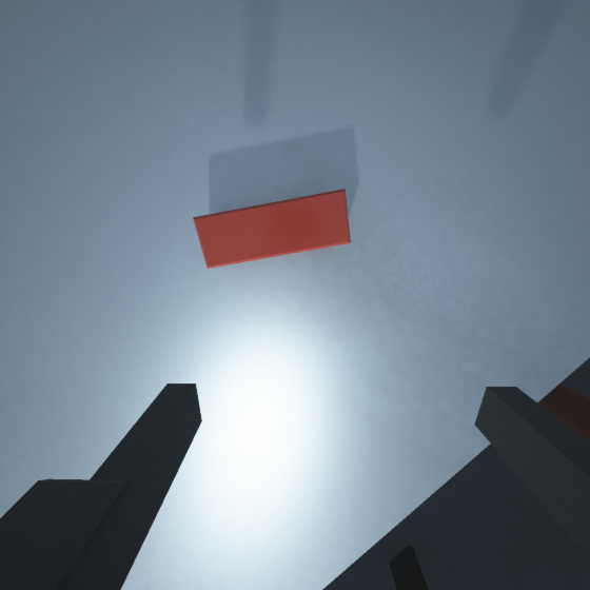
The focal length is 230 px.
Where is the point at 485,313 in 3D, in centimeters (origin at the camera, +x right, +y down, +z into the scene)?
(14.9, 1.4, 17.8)

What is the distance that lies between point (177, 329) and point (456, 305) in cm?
21.9

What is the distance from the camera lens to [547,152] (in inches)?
5.77

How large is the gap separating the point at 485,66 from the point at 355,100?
0.077 m

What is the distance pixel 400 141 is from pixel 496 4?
0.080 metres

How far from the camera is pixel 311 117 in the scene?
0.140 m

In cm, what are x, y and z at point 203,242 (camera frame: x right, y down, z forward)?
(-5.3, -3.1, 13.3)

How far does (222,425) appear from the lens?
0.678ft

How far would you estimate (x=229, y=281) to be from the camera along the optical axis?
6.66 inches

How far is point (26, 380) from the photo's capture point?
0.630 ft

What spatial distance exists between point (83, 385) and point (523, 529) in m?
2.794

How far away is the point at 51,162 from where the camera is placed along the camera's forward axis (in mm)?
146

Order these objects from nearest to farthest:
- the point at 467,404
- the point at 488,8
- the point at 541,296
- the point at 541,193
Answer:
the point at 488,8 → the point at 541,193 → the point at 541,296 → the point at 467,404

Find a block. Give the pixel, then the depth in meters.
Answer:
[274,229], 0.131 meters

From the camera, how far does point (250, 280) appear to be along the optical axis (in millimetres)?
169

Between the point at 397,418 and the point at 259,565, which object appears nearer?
the point at 397,418

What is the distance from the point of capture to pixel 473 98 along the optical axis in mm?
138

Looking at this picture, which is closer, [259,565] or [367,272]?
[367,272]
